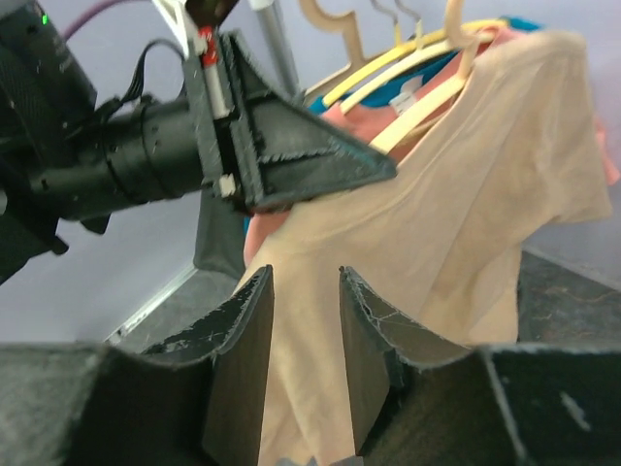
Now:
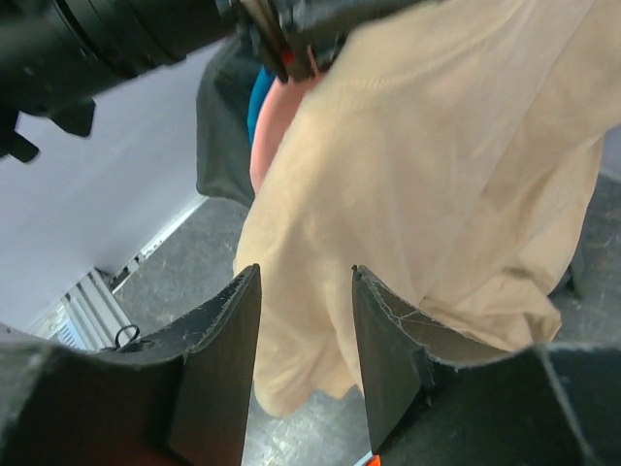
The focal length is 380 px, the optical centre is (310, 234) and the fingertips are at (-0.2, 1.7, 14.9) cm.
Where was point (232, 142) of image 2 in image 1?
[228, 226]
